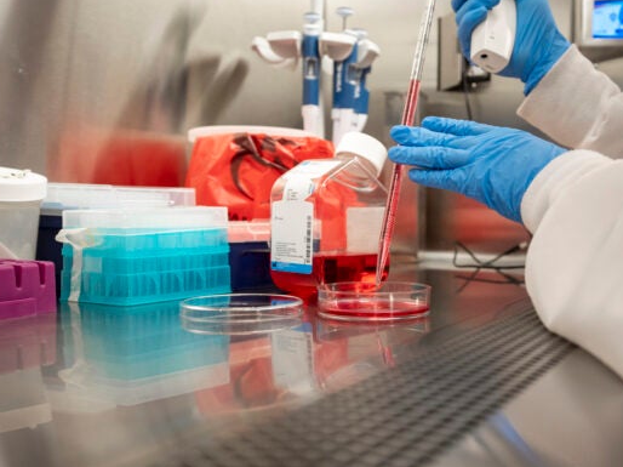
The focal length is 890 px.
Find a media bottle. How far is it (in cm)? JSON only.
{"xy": [329, 218], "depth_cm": 79.6}
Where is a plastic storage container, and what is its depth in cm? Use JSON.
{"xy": [144, 255], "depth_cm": 72.0}
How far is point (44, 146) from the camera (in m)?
0.851
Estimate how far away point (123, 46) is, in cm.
94.8
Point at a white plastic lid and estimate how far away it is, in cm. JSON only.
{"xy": [147, 217], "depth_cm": 72.4}
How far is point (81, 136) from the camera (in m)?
0.897
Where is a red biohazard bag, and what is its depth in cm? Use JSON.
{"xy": [246, 169], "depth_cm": 95.0}
